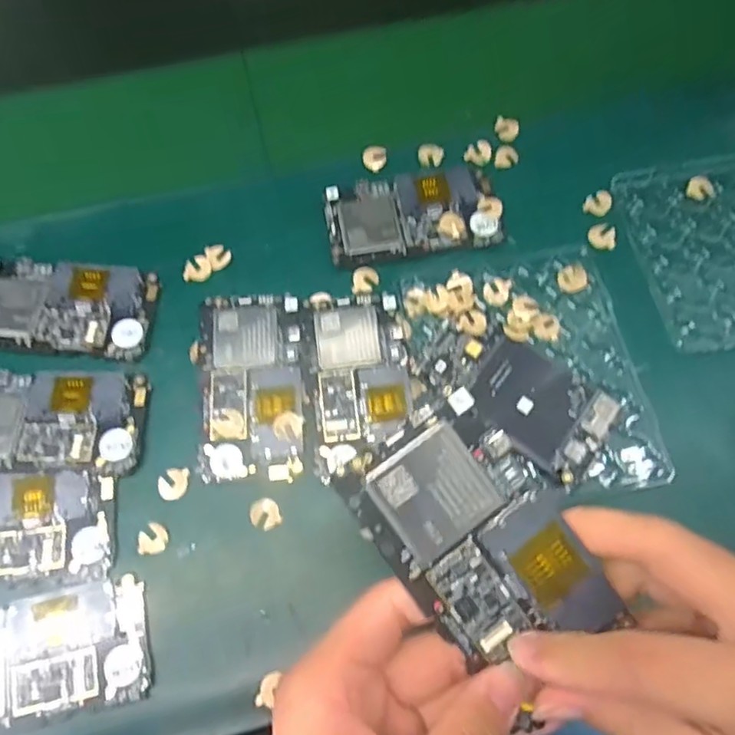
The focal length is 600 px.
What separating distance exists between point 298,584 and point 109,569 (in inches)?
4.37

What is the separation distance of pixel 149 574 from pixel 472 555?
0.686 ft

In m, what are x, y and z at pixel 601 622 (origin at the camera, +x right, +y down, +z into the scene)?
(0.094, 0.102, 0.241)

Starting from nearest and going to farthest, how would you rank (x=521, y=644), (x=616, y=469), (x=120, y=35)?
(x=521, y=644) < (x=616, y=469) < (x=120, y=35)

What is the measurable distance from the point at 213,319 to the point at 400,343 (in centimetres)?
12.6

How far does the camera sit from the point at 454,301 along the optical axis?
409mm

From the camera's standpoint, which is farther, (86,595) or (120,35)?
(120,35)

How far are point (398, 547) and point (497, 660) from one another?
58 mm

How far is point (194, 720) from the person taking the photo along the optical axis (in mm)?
327

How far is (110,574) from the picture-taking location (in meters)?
0.35

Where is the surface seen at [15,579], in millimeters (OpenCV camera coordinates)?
(-204, 123, 350)

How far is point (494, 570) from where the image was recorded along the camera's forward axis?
24.2 cm

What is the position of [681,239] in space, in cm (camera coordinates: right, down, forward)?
(22.5, -9.1, 43.2)

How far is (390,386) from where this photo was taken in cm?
39.0

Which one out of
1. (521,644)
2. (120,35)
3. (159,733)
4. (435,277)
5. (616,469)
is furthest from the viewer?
(120,35)

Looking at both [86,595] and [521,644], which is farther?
[86,595]

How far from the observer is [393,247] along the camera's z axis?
0.43m

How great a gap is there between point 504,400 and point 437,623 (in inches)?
6.98

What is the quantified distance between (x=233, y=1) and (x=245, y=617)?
1135 mm

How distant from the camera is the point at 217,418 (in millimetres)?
384

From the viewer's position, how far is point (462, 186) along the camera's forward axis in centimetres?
44.7

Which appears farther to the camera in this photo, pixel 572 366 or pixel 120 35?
pixel 120 35

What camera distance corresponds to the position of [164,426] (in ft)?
1.25
